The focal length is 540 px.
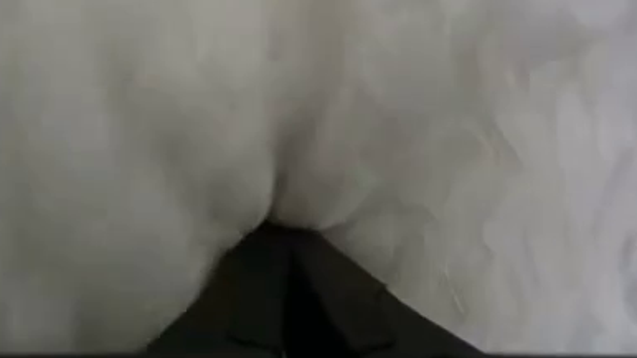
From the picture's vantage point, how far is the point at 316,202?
115mm

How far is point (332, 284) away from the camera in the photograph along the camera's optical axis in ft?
0.255

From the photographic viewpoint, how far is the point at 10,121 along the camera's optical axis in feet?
0.263

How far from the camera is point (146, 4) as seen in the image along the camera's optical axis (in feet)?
0.292

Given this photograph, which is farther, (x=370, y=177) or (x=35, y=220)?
(x=370, y=177)

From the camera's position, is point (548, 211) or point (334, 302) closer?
point (334, 302)

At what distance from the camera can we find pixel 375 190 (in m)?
0.122

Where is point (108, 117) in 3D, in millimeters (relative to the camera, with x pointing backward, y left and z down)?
(-88, 36, -11)

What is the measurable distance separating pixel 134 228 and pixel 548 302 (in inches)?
4.52

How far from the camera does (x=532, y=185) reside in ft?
0.483

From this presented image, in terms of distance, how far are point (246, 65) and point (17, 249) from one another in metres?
0.053

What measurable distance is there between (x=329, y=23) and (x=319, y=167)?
0.099 ft

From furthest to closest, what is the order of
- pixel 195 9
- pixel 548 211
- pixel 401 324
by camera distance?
1. pixel 548 211
2. pixel 195 9
3. pixel 401 324

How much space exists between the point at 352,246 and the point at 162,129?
49 mm

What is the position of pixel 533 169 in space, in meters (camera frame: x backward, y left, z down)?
(-0.147, -0.055, -0.003)

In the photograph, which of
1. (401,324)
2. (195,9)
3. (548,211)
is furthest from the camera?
(548,211)

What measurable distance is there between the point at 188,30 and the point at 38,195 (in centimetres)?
3.9

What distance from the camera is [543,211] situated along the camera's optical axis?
150mm

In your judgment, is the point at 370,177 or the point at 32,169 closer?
the point at 32,169

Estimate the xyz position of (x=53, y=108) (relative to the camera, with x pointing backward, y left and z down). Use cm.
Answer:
(-8.3, 4.4, -1.2)

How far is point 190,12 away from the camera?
9.4cm

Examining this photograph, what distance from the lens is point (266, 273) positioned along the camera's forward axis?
80mm

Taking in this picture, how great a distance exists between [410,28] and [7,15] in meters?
0.081
